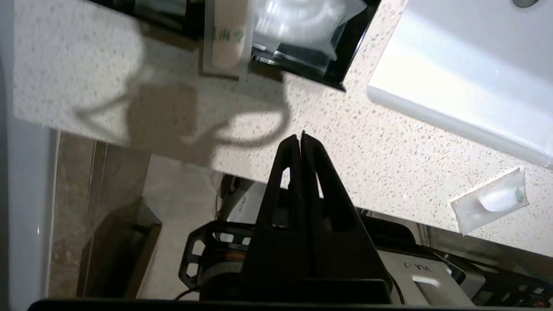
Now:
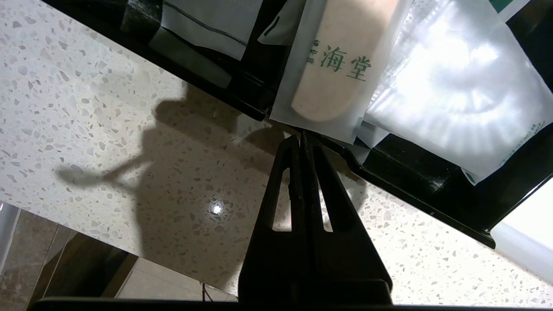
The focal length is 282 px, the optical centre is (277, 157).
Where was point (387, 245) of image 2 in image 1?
[313, 114]
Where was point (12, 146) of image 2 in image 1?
[64, 91]
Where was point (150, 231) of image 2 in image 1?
[159, 134]
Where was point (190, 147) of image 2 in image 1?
[172, 69]
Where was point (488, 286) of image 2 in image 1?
[390, 132]
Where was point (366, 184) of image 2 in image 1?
[286, 72]
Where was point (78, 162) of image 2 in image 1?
[105, 93]
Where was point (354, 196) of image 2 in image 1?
[281, 82]
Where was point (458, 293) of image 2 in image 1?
[372, 142]
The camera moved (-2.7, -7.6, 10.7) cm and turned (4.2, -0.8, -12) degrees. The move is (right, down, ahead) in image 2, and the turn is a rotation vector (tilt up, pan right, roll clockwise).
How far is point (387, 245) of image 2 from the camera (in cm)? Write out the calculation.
Match in image 1: (313, 114)
Lens distortion: small
With the camera's turn undone = (313, 114) rotated by (-4.2, 0.8, 12) degrees = (323, 143)
Shift in y = 143 − 245 = -102 px
Pixels from centre = 143 − 157 = -14 px
Depth = (focal length × move down − pixels from centre × move ahead) / shift = (282 × (-7.6) − (-14) × 10.7) / (-102) = (-2143.2 − (-149.8)) / (-102) = -1993.4 / (-102) = 19.5 cm
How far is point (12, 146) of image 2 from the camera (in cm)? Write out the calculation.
Match in image 1: (64, 91)
Lens distortion: small
With the camera's turn undone = (64, 91) rotated by (-4.2, 0.8, 12) degrees = (90, 72)
Shift in x = 90 − 12 = 78 px
Pixels from centre = 90 − 277 = -187 px
Depth = (focal length × move right − pixels from centre × move ahead) / shift = (282 × (-2.7) − (-187) × 10.7) / 78 = (-761.4 − (-2000.9)) / 78 = 1239.5 / 78 = 15.9 cm
